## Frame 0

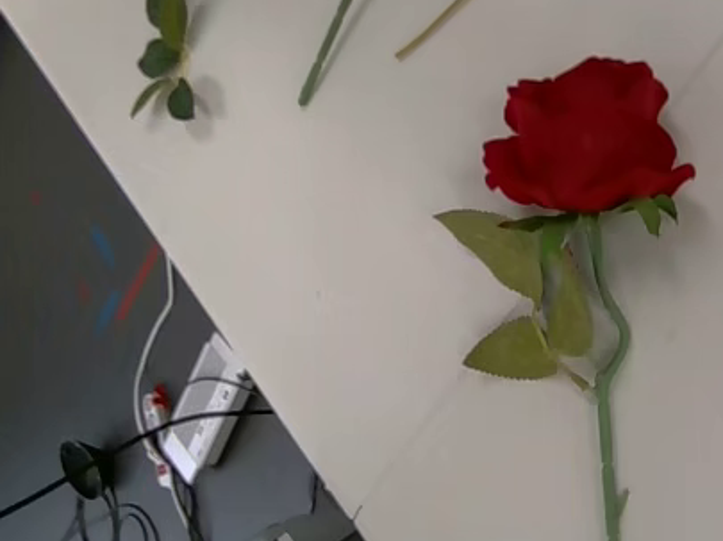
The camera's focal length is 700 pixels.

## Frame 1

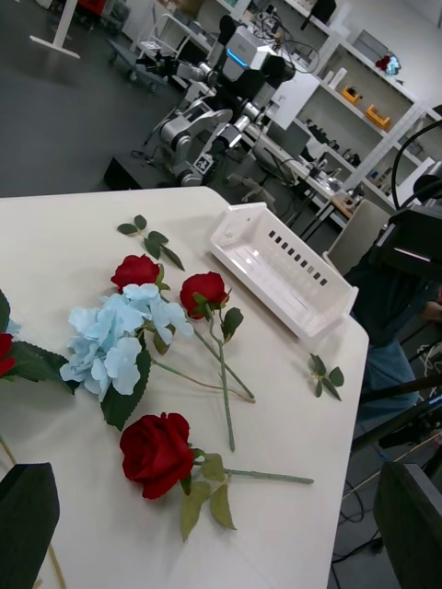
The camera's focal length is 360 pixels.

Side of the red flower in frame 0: right.
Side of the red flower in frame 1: left.
